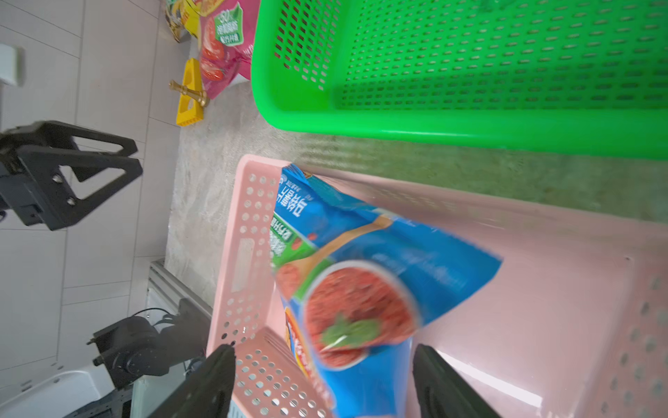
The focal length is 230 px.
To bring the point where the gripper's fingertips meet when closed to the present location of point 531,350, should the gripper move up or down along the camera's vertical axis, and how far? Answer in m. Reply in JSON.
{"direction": "down", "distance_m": 0.041}

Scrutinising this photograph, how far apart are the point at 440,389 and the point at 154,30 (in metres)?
0.799

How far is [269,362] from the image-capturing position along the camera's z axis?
12.24 inches

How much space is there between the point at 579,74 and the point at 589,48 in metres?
0.016

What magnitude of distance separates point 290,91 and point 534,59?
0.213 meters

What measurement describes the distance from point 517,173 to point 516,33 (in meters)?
0.108

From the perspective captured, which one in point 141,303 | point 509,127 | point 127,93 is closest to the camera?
point 509,127

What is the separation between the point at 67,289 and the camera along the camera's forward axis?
53.3 centimetres

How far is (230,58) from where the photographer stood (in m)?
0.314

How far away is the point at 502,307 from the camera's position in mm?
189

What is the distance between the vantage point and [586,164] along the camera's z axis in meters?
0.165

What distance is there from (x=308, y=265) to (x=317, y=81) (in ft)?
0.710

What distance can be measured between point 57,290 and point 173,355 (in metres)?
0.379

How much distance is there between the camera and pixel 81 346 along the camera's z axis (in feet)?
1.878

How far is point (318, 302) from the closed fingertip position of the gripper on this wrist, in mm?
55

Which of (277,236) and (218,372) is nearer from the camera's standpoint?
(218,372)

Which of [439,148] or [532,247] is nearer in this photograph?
[532,247]

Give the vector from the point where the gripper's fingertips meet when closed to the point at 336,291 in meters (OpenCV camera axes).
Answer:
(0.007, -0.010, 0.049)

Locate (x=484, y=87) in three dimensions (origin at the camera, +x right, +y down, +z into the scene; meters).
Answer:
(0.139, -0.108, 0.203)

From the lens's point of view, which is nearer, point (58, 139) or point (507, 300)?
point (507, 300)

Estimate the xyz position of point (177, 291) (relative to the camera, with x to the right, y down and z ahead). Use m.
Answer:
(-0.344, 0.152, 0.548)

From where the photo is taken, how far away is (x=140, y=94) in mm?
554

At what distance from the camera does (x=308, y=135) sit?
0.327m

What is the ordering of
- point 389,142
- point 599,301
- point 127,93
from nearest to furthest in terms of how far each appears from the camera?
point 599,301
point 389,142
point 127,93

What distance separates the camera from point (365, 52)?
10.83 inches

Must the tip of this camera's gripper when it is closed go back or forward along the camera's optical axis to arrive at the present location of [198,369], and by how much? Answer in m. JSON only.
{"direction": "back", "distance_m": 0.024}

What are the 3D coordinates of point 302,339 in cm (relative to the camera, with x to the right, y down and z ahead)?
(-1.4, 7.3, 15.6)
